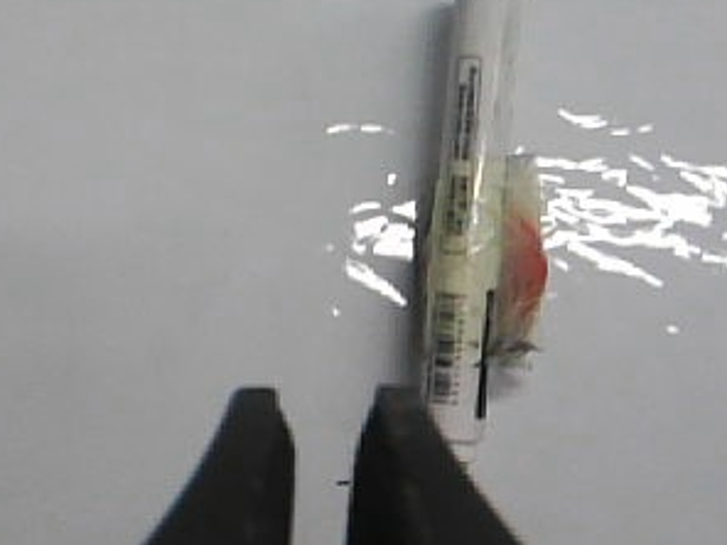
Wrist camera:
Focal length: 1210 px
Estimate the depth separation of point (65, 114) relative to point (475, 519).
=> 18 cm
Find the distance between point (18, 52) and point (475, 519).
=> 21 cm
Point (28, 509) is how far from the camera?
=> 28 cm
